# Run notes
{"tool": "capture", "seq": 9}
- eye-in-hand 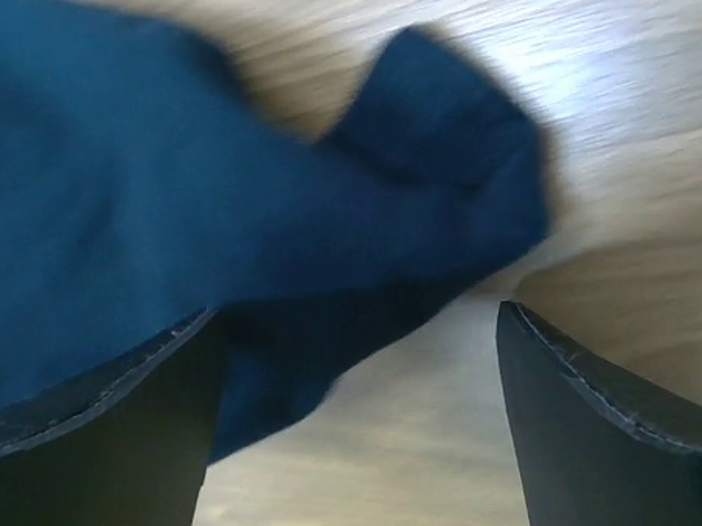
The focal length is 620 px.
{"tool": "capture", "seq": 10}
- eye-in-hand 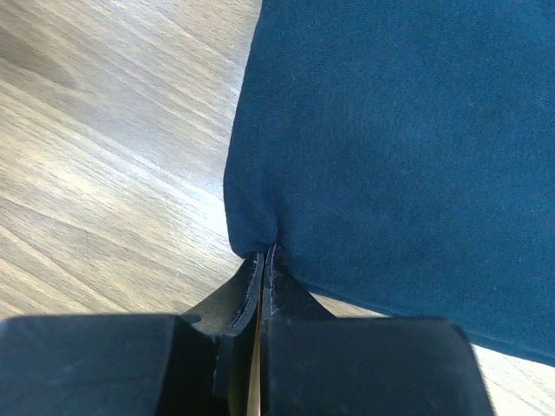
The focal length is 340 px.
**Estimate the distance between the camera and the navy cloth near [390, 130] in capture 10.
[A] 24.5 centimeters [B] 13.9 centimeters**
[B] 13.9 centimeters

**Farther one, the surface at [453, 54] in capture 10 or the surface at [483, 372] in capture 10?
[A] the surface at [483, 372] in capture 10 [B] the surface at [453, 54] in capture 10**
[A] the surface at [483, 372] in capture 10

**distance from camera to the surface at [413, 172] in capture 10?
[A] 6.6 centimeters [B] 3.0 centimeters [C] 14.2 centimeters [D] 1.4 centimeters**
[C] 14.2 centimeters

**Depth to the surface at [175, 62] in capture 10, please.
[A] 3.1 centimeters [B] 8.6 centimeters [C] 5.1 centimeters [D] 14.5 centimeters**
[D] 14.5 centimeters

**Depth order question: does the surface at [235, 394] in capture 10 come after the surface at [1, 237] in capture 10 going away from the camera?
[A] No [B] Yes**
[A] No

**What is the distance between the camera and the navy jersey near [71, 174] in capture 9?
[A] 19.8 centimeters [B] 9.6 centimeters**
[A] 19.8 centimeters

